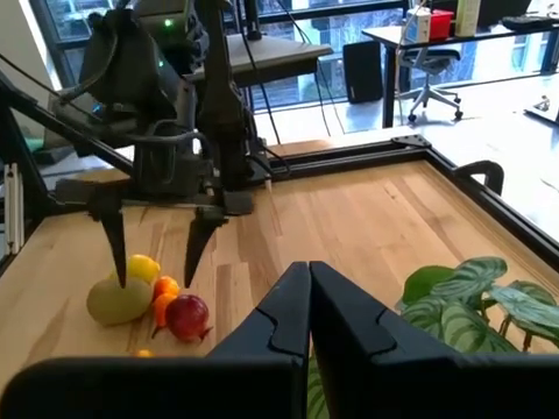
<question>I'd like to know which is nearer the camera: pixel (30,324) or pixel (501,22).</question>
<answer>pixel (30,324)</answer>
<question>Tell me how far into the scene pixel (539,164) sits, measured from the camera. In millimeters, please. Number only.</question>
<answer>2374</answer>
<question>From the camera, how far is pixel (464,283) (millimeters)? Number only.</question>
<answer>268</answer>
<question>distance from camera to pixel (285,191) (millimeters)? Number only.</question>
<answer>679</answer>
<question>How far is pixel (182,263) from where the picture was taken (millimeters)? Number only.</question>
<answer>528</answer>
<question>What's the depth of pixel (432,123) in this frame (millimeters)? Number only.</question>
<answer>3104</answer>
